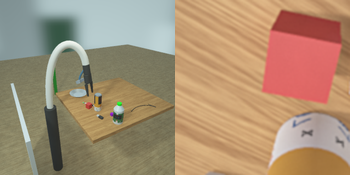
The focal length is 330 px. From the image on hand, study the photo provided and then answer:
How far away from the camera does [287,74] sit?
0.565 ft

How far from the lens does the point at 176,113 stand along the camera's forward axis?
0.24 metres

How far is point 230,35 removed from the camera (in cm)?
20.7

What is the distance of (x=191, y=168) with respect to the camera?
0.878 feet

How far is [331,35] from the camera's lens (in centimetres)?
16.7

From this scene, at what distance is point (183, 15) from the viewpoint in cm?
20.7
